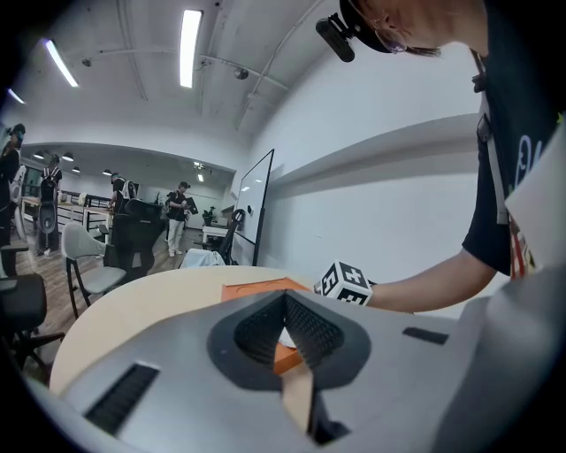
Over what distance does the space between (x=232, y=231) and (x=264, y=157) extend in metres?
0.937

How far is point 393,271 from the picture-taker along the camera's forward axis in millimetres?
484

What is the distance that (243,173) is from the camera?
117.70 inches

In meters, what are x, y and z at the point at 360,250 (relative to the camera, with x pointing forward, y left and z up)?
(0.651, -0.410, -0.134)

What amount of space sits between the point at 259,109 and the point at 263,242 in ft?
8.175

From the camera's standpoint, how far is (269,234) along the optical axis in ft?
5.367

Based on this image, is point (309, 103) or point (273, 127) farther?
point (273, 127)

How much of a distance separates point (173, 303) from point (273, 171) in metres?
1.411

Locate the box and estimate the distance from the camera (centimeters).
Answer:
(264, 287), 40.2 centimeters

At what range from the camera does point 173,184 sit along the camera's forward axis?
4.160m

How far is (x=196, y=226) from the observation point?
16.517ft

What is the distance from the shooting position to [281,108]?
161.8 cm

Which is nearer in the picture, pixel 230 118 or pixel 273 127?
pixel 273 127

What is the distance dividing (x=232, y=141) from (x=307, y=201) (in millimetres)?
2841

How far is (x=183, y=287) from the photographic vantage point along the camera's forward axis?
40.3cm

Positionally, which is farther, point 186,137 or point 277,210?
point 186,137

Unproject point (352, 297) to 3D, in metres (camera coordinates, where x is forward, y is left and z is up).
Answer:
(0.179, -0.106, -0.112)

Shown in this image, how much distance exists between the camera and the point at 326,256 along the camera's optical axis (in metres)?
0.845
